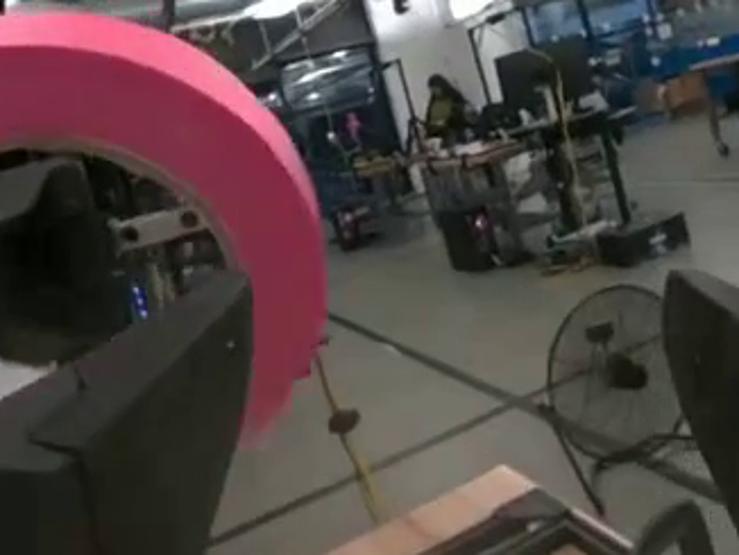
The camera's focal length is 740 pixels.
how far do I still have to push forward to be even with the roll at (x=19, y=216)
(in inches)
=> Around 4.0 in.
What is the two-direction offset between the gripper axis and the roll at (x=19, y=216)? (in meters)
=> Left 0.121 m, down 0.031 m.
